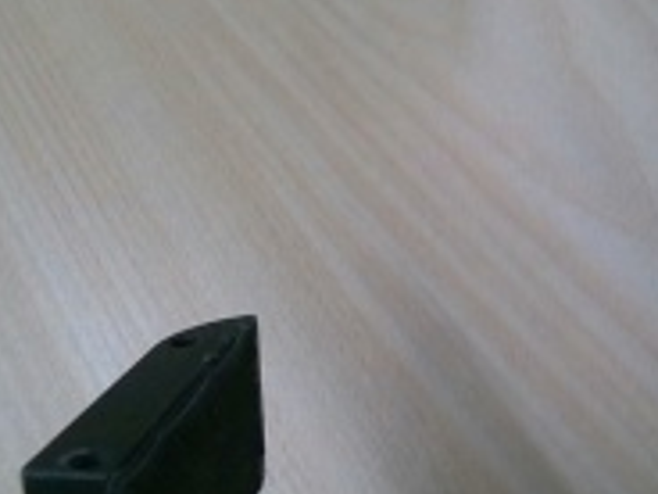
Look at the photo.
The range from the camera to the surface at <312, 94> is 17 centimeters.
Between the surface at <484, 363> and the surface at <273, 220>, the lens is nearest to the surface at <484, 363>.
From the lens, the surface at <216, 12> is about 18 centimeters away.
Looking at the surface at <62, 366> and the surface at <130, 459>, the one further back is the surface at <62, 366>.
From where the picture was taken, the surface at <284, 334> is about 15 centimeters away.
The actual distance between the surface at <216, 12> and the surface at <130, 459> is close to 13 centimeters.
